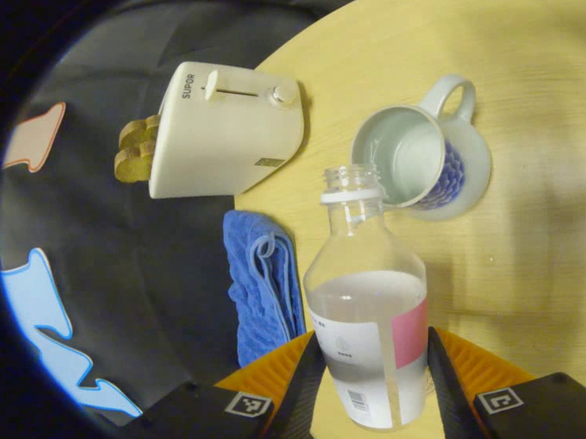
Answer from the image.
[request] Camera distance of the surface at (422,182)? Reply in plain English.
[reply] The picture puts the surface at (422,182) at a depth of 13.0cm.
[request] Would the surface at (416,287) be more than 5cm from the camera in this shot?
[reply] yes
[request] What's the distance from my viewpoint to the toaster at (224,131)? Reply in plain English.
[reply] From the look of it, the toaster at (224,131) is 22.5cm from the camera.
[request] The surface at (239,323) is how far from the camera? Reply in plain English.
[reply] The distance between the lens and the surface at (239,323) is 40.9cm.
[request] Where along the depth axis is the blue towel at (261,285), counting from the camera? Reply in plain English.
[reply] Relative to the camera, the blue towel at (261,285) sits at a depth of 30.1cm.
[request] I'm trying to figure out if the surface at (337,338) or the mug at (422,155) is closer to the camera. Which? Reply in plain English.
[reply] Of the surface at (337,338) and the mug at (422,155), nearest the camera position is the surface at (337,338).
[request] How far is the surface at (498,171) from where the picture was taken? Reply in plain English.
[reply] Along the camera's viewing axis, the surface at (498,171) is 12.1cm out.
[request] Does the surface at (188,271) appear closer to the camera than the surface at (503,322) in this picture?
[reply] no
